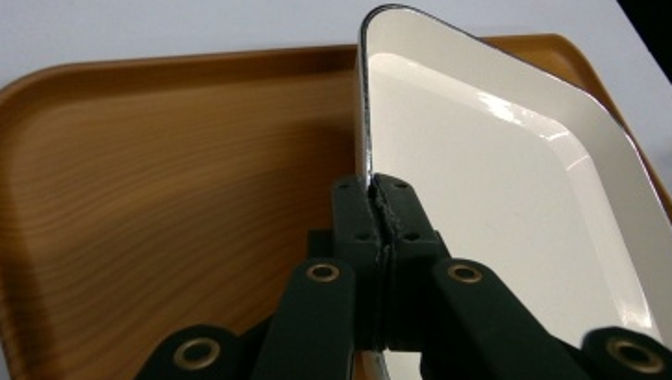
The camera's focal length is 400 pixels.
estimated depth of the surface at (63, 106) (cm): 12.6
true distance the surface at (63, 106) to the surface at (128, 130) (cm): 2.0
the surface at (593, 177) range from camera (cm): 23.4
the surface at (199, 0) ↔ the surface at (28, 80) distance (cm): 8.2
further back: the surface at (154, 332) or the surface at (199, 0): surface at (199, 0)
